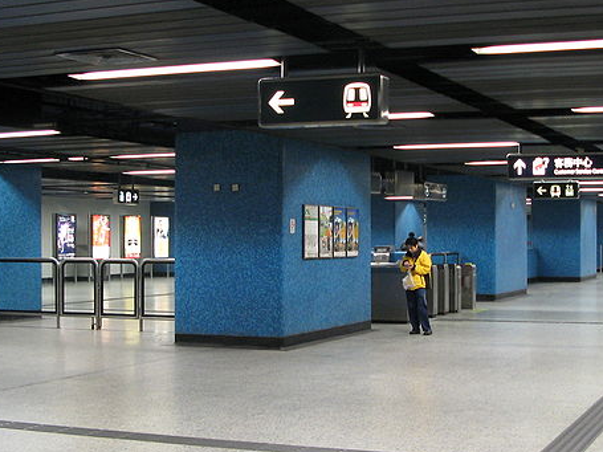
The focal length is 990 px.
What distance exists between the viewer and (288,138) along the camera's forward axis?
486 inches

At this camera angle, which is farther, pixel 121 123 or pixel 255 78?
pixel 121 123

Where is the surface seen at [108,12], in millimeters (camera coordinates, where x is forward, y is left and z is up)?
(6185, 1196, 1321)

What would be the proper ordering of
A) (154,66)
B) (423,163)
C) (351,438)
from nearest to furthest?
(351,438) → (154,66) → (423,163)

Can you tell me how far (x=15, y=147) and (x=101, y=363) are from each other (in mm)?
5254

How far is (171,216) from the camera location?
3712cm

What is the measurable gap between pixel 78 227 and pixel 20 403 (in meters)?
25.4

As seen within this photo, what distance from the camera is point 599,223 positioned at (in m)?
39.2

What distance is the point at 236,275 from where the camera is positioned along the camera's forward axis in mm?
12379

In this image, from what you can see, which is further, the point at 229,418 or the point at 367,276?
the point at 367,276

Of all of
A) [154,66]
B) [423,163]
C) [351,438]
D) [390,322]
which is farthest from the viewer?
[423,163]

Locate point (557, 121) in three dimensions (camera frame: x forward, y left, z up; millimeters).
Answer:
(11694, -3056, 1251)

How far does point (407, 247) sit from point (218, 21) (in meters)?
8.42

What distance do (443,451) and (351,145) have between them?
8.27m

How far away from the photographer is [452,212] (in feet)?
71.5

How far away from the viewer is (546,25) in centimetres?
640

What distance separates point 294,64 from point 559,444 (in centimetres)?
352

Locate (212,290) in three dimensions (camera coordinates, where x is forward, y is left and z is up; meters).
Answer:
(12.57, 1.12, -0.83)

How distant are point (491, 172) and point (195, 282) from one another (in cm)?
949

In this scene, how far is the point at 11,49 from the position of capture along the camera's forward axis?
291 inches

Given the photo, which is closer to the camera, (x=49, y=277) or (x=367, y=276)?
(x=367, y=276)

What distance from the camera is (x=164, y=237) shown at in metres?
37.2

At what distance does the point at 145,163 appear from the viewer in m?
18.7
